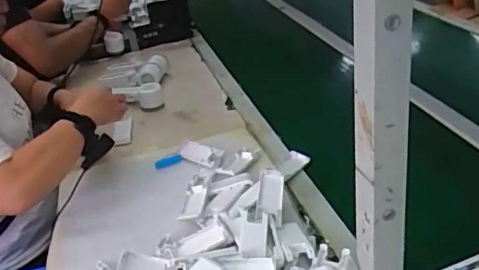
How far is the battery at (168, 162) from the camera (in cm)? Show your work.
Endpoints: (154, 165), (181, 156)
Physical span ≈ 5.5 cm
Span in pixels = √((181 − 154)² + (165 − 156)²) = 28 px
Focal length ≈ 500 px
Distance = focal length × physical span ÷ span in pixels = 500 × 5.5 ÷ 28 = 98.2 cm
